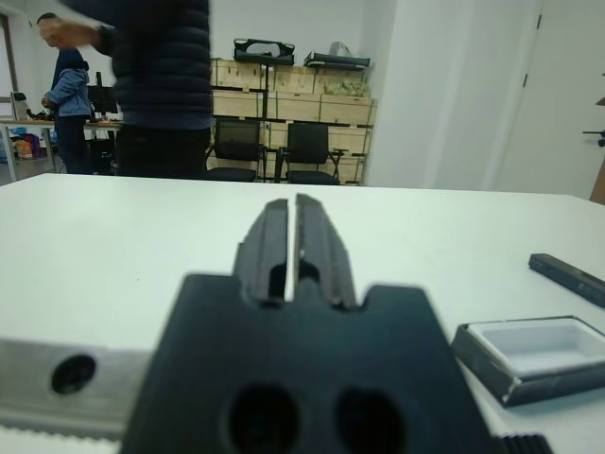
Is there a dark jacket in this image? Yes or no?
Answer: Yes
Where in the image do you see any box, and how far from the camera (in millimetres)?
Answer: x=533, y=354, 207 millimeters
